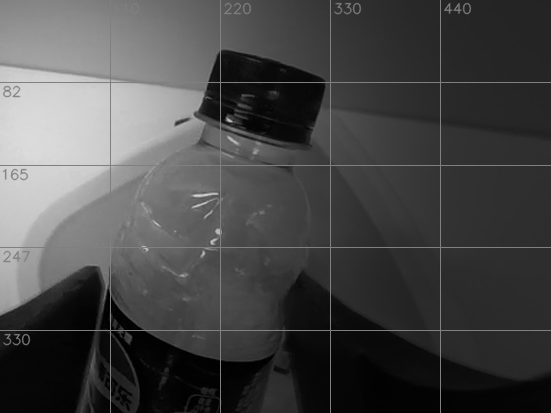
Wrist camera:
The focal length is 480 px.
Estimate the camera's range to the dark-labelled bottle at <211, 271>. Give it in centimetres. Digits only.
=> 12.1
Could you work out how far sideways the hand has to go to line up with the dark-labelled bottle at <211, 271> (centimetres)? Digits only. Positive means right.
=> +0.6
